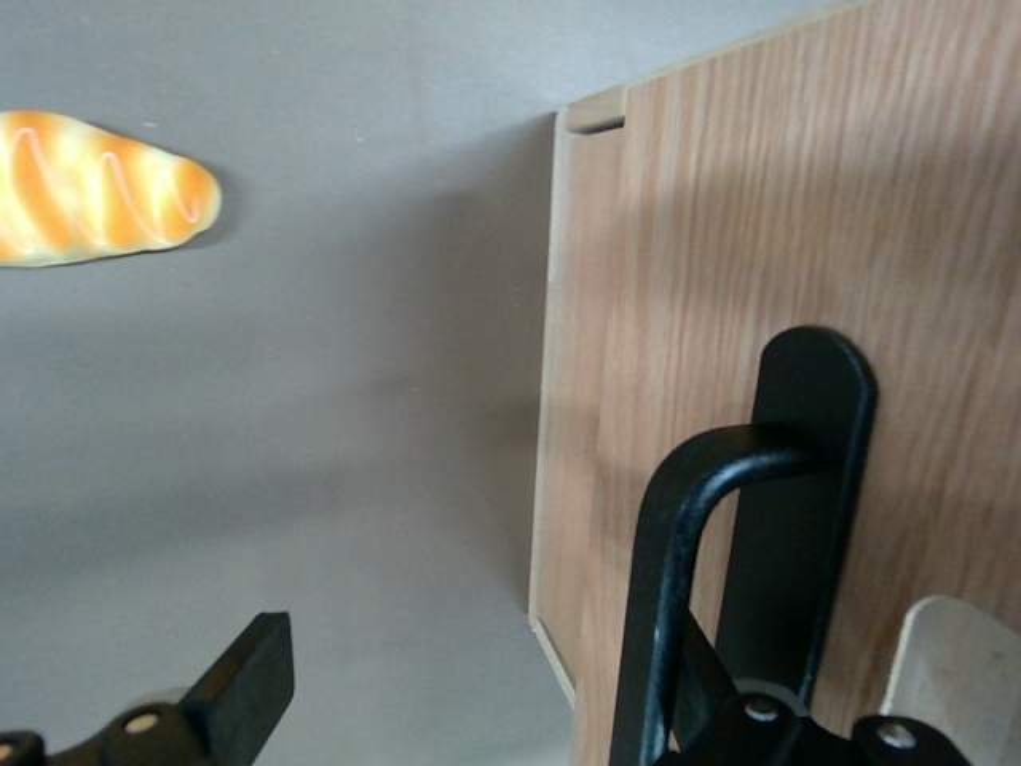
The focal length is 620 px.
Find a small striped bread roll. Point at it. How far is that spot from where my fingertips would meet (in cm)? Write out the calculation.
Where the fingertips would meet: pixel (469, 590), depth ≈ 16.3 cm
Small striped bread roll: pixel (90, 192), depth ≈ 26.5 cm
Ahead = object depth − fingertip depth = 26.5 − 16.3 = 10.2 cm
Right of the fingertips ≈ -17.1 cm
Down from the fingertips ≈ -13.9 cm
Straight-line distance = √(ahead² + right² + down²) = √(10.2² + (-17.1)² + (-13.9)²) = 24.3 cm
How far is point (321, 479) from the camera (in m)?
0.364
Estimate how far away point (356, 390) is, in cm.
35.6
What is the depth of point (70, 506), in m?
0.326
